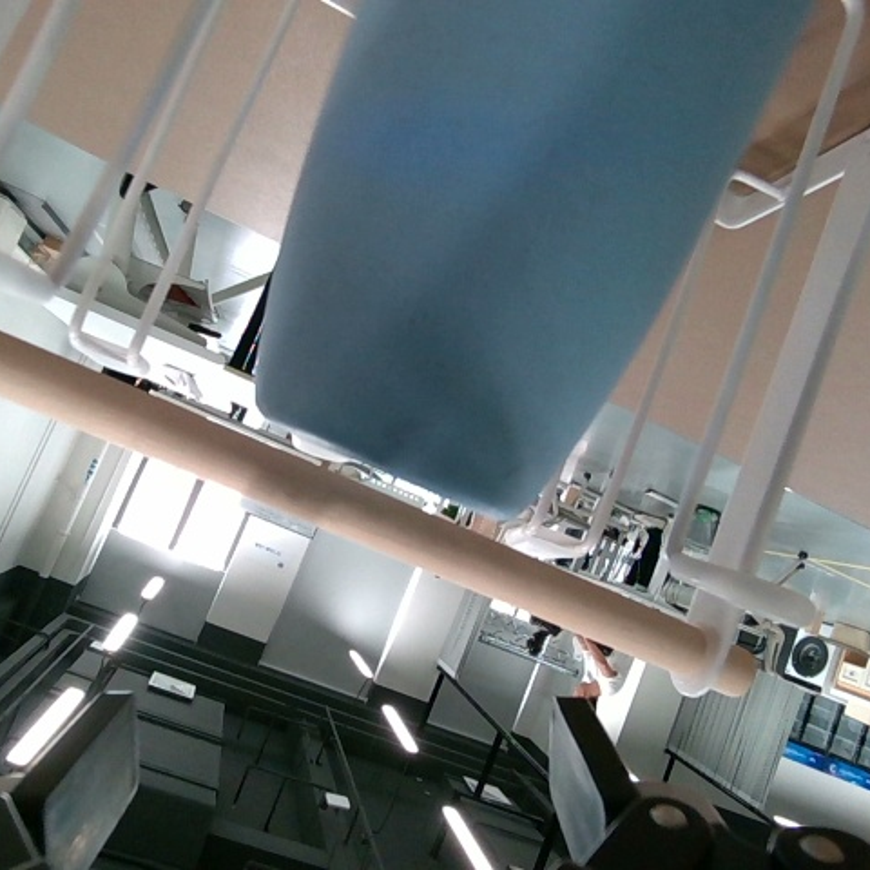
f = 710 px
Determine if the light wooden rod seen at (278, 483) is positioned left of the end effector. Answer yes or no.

Yes

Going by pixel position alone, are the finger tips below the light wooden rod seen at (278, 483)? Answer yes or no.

Yes

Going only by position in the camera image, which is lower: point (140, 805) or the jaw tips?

Point (140, 805)

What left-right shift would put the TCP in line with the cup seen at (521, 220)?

3.0 cm right

